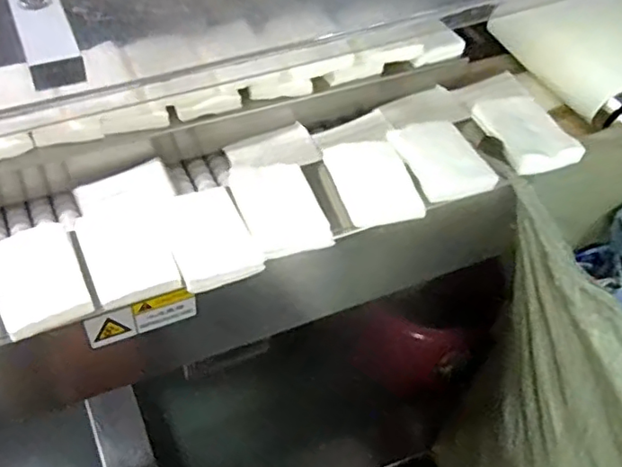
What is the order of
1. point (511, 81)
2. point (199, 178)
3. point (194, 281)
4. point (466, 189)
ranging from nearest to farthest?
point (194, 281), point (466, 189), point (199, 178), point (511, 81)

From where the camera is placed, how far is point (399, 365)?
4.600 ft

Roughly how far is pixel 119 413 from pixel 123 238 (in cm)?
81.1

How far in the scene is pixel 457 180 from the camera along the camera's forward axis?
62.8cm

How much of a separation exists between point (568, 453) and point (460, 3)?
68.6 cm

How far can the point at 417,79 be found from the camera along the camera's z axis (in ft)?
2.62

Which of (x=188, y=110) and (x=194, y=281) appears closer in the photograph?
(x=194, y=281)

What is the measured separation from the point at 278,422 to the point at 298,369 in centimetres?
13.7

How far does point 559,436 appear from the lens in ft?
2.75

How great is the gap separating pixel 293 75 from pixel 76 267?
337 millimetres

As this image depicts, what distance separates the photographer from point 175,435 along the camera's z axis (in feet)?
4.16

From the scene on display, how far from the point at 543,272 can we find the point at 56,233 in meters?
0.52

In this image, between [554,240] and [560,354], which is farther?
[560,354]

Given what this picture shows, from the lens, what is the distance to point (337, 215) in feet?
1.94

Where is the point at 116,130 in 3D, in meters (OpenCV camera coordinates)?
(-0.214, -0.113, 0.619)

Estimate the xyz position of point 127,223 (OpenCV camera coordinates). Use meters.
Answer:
(-0.178, -0.010, 0.540)

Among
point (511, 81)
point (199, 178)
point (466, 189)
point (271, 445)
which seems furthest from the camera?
point (271, 445)

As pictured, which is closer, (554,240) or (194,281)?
(194,281)

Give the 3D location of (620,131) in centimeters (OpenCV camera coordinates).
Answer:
(32.7, -10.7, 70.5)

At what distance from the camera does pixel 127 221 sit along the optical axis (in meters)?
0.54

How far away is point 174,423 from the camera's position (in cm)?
126.9

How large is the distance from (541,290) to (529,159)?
15.6cm

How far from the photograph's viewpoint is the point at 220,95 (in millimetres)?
653
